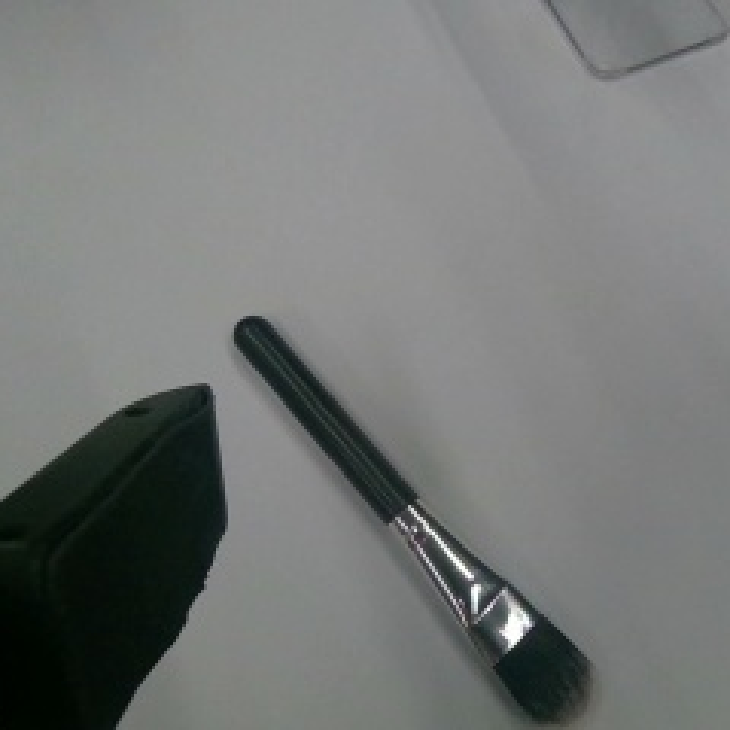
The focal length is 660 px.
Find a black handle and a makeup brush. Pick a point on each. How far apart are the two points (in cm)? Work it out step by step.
Black handle: pixel (342, 442), depth ~ 18.6 cm
Makeup brush: pixel (539, 667), depth ~ 17.2 cm
Gap in the image plane ~ 7.9 cm
Depth gap = 18.6 - 17.2 = 1.4 cm
Straight-line distance = sqrt(gap in the image plane**2 + depth gap**2) = sqrt(7.9**2 + 1.4**2) = 8.0 cm
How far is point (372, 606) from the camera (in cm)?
18.3
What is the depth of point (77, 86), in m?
0.23
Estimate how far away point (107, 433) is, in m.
0.07
